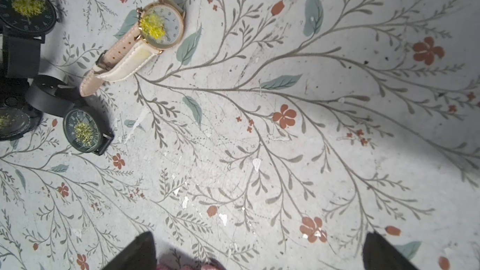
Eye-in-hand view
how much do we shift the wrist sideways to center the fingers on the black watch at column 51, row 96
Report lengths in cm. For the black watch at column 51, row 96: 19 cm to the left.
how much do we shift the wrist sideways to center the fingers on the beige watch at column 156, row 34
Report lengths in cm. For the beige watch at column 156, row 34: 8 cm to the left.
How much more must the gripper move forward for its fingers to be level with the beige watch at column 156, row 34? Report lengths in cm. Approximately 11 cm.
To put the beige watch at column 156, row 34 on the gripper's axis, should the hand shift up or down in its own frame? For pointing at the beige watch at column 156, row 34, the required vertical shift in the gripper's frame is up.
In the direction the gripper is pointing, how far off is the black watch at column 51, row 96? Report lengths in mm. It's 124 mm.
